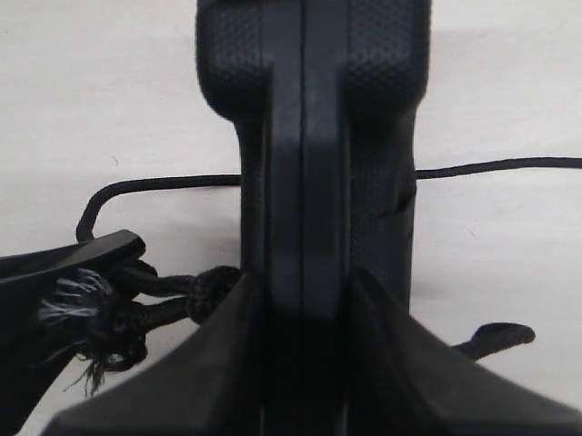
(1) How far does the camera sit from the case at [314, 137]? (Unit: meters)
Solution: 0.105 m
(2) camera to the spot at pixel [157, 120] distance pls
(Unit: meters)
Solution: 0.332 m
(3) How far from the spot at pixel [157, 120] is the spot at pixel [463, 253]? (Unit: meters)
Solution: 0.237 m
